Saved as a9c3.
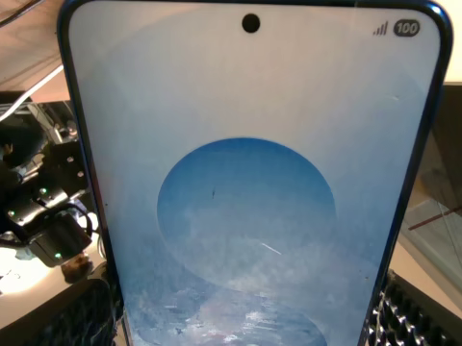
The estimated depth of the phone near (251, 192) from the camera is 78 millimeters.
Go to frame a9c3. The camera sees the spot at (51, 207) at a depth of 444 millimeters.
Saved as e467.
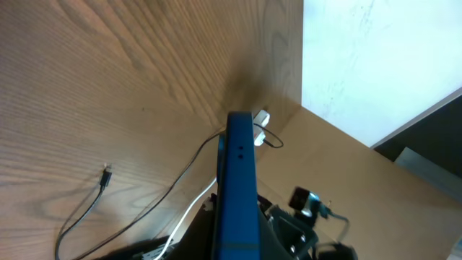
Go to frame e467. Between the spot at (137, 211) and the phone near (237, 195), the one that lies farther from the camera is the spot at (137, 211).
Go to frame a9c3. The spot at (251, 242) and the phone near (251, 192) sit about 15 millimeters from each other.
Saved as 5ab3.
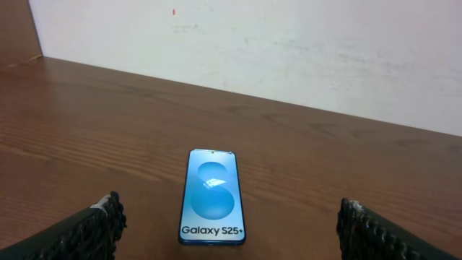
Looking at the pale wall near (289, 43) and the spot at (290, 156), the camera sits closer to the spot at (290, 156).
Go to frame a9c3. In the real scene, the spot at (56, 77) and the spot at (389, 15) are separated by 690 millimeters, point to point.
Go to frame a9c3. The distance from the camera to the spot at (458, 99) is 704 millimeters.
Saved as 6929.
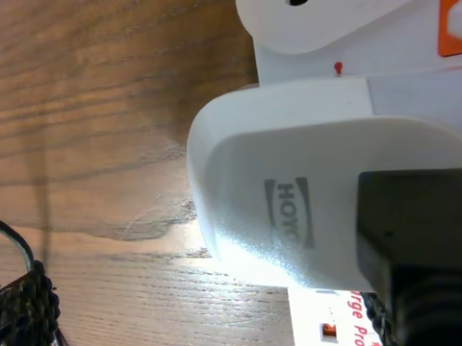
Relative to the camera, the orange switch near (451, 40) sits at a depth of 77 millimeters.
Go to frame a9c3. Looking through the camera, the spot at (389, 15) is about 59 millimeters away.
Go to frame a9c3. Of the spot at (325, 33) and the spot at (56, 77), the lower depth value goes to the spot at (325, 33).
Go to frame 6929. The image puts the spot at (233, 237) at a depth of 73 millimeters.
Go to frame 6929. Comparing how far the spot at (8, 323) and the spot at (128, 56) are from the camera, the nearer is the spot at (8, 323).
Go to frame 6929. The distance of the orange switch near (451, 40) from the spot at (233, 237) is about 67 millimeters.
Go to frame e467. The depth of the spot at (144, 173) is 444 millimeters.
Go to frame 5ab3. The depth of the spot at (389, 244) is 70 millimeters.
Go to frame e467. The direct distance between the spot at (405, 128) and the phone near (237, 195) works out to 860 millimeters.
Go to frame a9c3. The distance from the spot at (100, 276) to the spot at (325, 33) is 86 millimeters.
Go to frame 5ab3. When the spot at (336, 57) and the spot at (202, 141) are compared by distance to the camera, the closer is the spot at (202, 141).
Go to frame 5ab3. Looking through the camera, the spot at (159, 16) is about 552 millimeters away.
